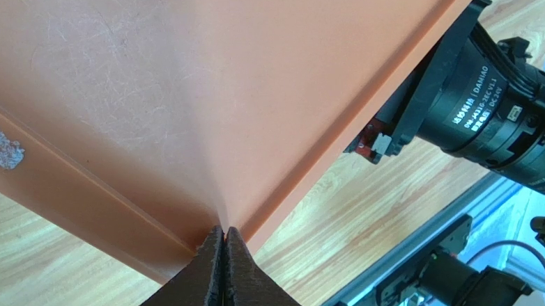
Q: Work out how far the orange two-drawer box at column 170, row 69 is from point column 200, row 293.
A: about 57 millimetres
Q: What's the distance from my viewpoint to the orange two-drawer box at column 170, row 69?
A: about 115 millimetres
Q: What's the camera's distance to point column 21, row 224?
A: about 249 millimetres
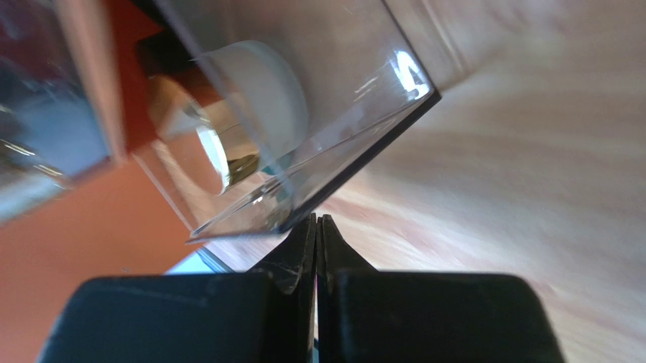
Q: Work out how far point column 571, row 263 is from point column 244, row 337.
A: about 117 millimetres
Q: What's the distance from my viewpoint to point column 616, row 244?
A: about 92 millimetres
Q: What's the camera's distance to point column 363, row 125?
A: about 135 millimetres
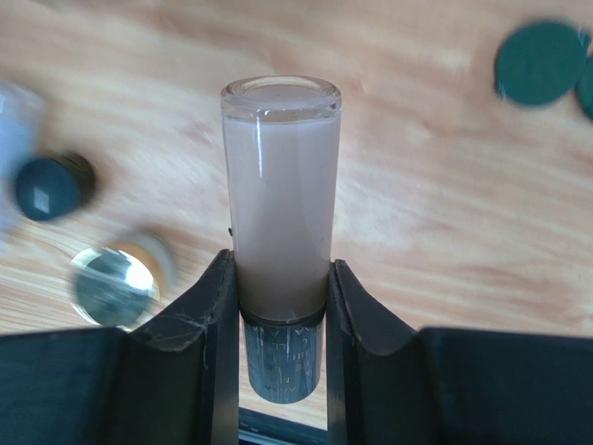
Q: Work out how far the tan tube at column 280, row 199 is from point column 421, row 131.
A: about 200 millimetres
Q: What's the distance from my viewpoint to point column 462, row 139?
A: about 271 millimetres
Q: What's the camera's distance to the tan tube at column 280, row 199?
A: about 101 millimetres
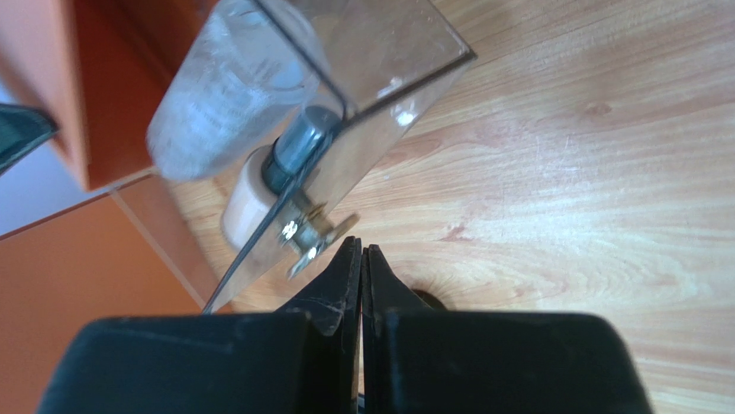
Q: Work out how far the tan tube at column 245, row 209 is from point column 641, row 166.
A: about 174 millimetres
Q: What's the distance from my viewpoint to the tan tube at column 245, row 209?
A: about 162 millimetres
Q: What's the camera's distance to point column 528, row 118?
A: about 187 millimetres
